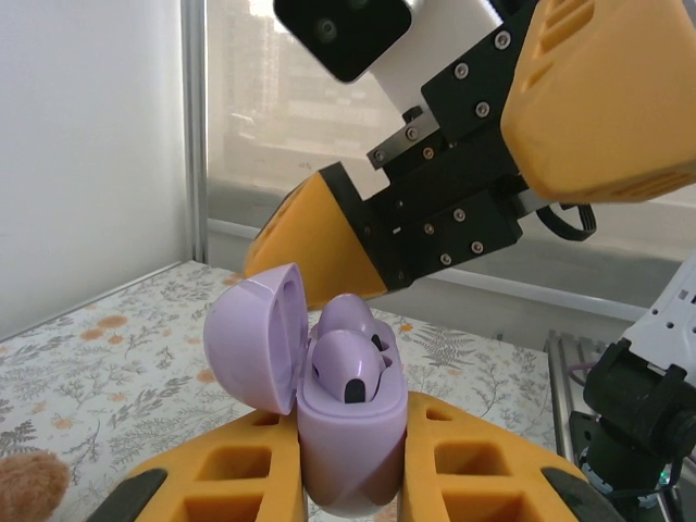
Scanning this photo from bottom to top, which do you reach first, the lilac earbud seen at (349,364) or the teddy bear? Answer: the teddy bear
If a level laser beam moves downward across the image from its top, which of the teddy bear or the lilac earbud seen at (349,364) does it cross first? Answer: the lilac earbud
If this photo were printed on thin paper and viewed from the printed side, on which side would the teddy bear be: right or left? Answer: left
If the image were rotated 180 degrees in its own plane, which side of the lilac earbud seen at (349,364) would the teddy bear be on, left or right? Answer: right
